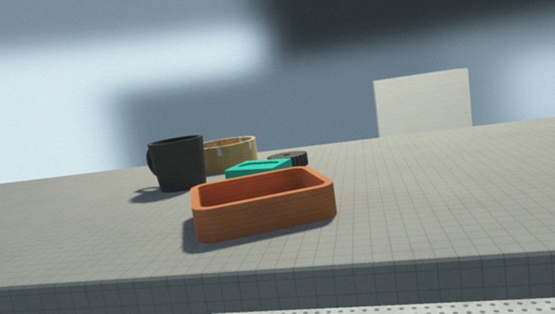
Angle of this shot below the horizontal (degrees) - 9°
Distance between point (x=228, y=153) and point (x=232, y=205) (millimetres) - 312 mm
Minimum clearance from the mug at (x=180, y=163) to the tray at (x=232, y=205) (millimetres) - 122 mm
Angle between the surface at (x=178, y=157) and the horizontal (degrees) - 85°
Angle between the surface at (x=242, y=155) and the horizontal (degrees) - 87°
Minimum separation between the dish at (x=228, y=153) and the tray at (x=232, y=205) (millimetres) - 202 mm
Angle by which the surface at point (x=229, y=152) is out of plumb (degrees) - 2°
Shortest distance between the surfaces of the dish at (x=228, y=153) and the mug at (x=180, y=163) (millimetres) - 33 mm
